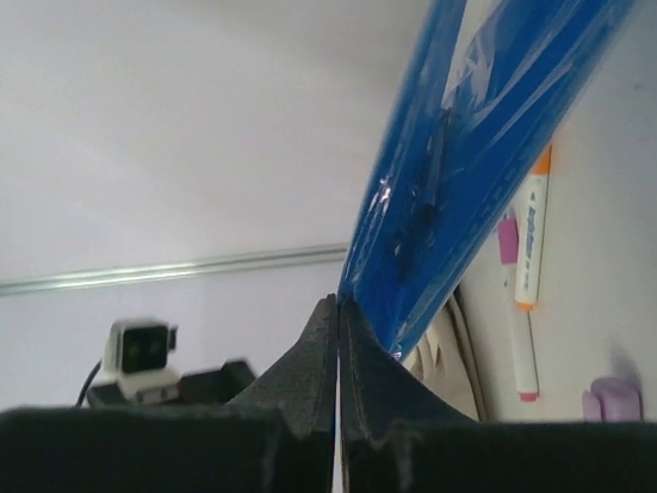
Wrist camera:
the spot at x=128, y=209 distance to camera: 89.0 cm.
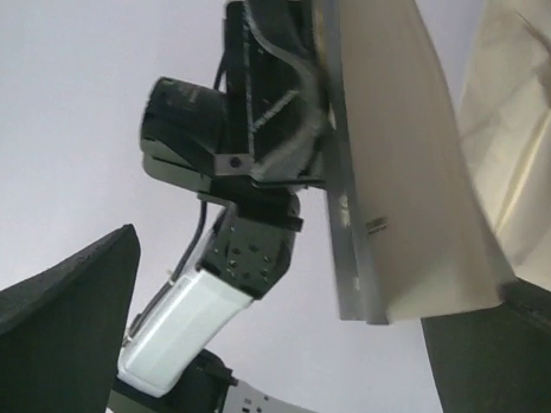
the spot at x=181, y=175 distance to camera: 34.9 cm.
